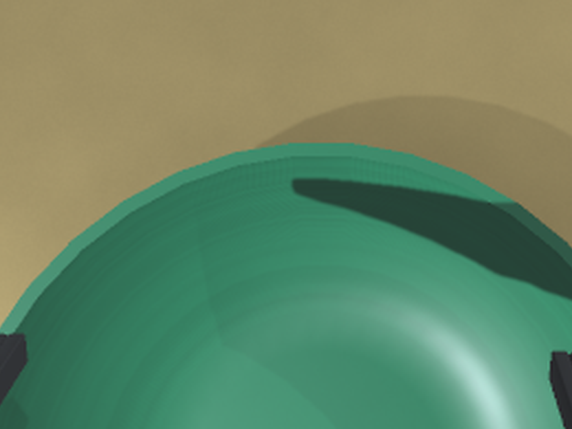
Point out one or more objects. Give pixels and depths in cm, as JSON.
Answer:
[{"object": "bowl", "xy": [295, 414], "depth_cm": 20.6}]

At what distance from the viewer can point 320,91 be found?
0.223 m

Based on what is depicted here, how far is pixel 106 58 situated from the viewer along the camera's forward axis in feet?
0.745

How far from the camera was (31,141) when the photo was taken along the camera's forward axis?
8.83 inches

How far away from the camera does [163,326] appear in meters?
0.203

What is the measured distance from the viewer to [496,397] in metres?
0.201
